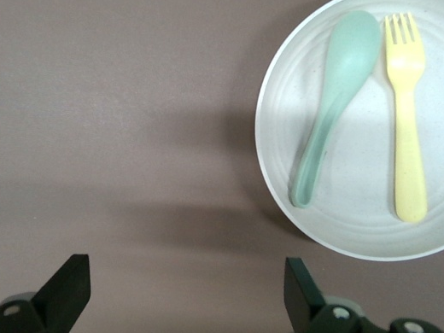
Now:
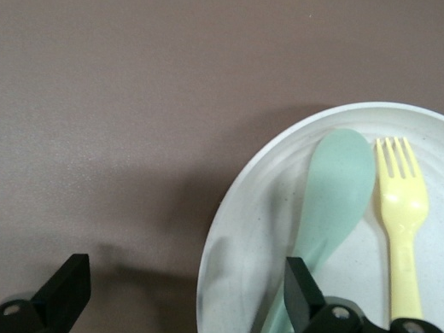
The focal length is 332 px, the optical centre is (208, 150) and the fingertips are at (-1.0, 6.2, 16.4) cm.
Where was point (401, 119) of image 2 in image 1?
out of view
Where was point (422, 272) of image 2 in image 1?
[421, 116]
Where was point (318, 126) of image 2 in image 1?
[334, 12]
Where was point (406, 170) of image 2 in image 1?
[408, 37]
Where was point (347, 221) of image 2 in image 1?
[358, 77]
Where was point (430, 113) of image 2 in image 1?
out of view
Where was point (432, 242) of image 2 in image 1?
[431, 94]
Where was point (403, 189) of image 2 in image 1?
[404, 53]
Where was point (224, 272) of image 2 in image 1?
[272, 124]
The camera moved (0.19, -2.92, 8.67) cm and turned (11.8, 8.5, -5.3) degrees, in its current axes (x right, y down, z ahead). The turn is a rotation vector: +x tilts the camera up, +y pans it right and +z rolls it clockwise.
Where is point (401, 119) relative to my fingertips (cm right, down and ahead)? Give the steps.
Match in image 1: out of view, so can't triangulate
Depth ≈ 18.6 cm
Right of the camera = (x - centre x) * depth / focal length = (401 - 208) * 18.6 / 332 = 10.8 cm
Down from the camera = (y - centre y) * depth / focal length = (119 - 150) * 18.6 / 332 = -1.7 cm
Offset = (right, down, depth) - fingertips = (10.8, -1.7, 18.6) - (-1.0, 6.2, 16.4) = (11.8, -7.9, 2.2) cm
If I closed now, would that point be between the fingertips? no
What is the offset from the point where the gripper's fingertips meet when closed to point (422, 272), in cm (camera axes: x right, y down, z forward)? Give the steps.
Match in image 1: (421, 116)
Lens distortion: small
Corrected for the turn = (421, 116) rotated by (-11.8, -8.5, 5.3) degrees = (357, 201)
Parallax in y = 201 - 272 = -71 px
Pixels from centre = 201 - 150 = 51 px
Depth = (focal length * move down - pixels from centre * move ahead) / parallax = (332 * (-2.92) - 51 * 8.67) / (-71) = (-969.44 - 442.17) / (-71) = -1411.61 / (-71) = 19.9 cm
Right of the camera ≈ 13.0 cm
Down from the camera ≈ 7.4 cm
Offset = (right, down, depth) - fingertips = (13.0, 7.4, 19.9) - (-1.0, 6.2, 16.4) = (14.0, 1.2, 3.5) cm
If I closed now, would that point be between the fingertips? no
